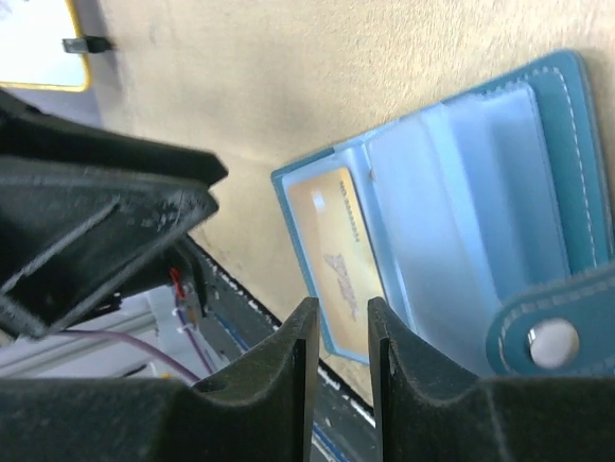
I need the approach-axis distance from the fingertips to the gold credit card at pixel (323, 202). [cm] The gold credit card at pixel (323, 202) is 5 centimeters ahead.
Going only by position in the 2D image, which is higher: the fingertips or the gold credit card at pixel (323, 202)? The gold credit card at pixel (323, 202) is higher in the 2D image.
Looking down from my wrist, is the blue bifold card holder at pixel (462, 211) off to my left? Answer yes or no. No.
